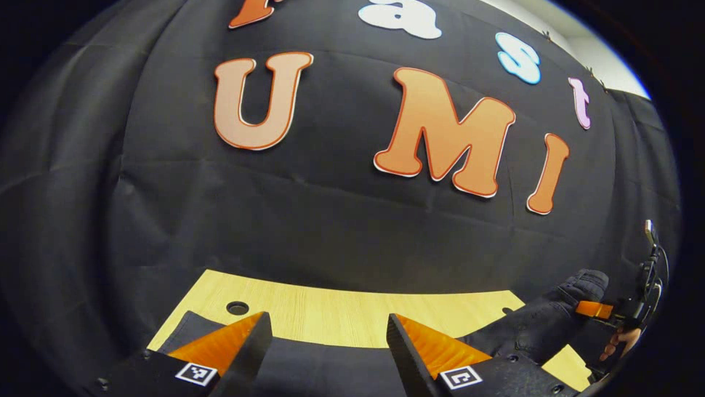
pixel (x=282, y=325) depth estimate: 426 mm
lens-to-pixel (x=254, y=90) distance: 449 mm
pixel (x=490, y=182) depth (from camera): 565 mm
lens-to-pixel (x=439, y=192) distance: 560 mm
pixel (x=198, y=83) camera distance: 425 mm
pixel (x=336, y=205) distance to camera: 540 mm
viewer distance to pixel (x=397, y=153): 511 mm
